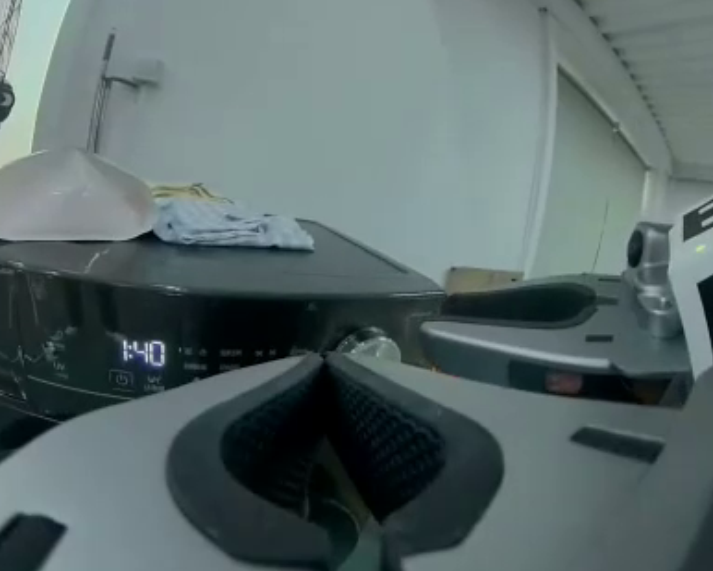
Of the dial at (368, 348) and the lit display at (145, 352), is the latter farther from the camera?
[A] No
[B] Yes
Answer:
A
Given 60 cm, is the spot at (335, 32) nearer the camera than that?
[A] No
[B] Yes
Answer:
A
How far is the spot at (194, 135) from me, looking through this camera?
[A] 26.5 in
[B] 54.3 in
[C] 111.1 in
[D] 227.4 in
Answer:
A
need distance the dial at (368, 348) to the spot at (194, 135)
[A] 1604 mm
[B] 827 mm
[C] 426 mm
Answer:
B
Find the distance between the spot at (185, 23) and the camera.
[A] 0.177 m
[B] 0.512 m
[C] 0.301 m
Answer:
B
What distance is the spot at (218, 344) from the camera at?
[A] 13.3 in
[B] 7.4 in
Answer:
B
